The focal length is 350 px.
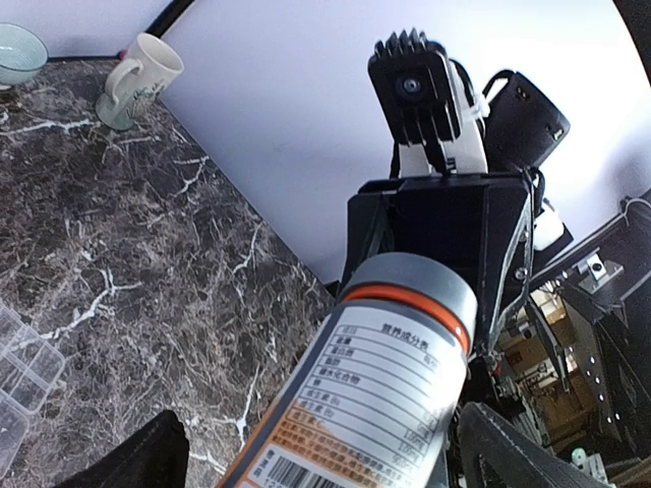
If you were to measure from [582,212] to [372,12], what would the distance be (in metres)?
0.654

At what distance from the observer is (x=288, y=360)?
1.725 feet

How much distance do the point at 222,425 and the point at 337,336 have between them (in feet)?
1.102

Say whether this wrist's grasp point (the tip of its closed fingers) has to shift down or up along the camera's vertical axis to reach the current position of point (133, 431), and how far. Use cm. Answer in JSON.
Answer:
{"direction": "down", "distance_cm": 12.3}

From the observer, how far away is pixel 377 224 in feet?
0.561

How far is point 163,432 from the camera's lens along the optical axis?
0.256ft

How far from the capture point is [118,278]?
355mm

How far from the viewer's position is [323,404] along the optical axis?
8.0 centimetres

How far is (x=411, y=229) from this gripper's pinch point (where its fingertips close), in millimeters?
123

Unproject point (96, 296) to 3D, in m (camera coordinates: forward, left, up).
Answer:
(0.317, 0.234, -0.054)

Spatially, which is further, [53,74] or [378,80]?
[53,74]

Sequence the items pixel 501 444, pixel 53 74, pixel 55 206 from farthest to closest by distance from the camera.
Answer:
pixel 53 74 > pixel 55 206 > pixel 501 444

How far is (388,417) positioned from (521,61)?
74.9cm

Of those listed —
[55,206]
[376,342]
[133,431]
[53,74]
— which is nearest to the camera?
[376,342]

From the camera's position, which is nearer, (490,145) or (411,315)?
(411,315)

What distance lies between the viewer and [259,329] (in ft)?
1.678

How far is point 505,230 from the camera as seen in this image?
0.444ft

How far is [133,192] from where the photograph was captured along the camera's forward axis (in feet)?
1.462

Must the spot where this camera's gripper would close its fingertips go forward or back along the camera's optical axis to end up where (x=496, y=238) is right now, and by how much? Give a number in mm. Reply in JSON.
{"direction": "forward", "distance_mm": 42}

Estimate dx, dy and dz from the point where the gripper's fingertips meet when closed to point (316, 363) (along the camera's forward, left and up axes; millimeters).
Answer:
(1, 2, 21)

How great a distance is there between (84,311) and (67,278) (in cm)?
4.1

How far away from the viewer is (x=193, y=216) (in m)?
0.532

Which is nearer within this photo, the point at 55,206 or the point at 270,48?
the point at 55,206

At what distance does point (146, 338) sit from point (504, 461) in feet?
1.203

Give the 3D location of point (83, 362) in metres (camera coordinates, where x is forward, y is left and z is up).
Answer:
(0.267, 0.220, -0.111)

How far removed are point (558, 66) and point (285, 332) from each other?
760mm

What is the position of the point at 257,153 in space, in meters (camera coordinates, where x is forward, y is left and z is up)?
(0.730, 0.127, 0.199)
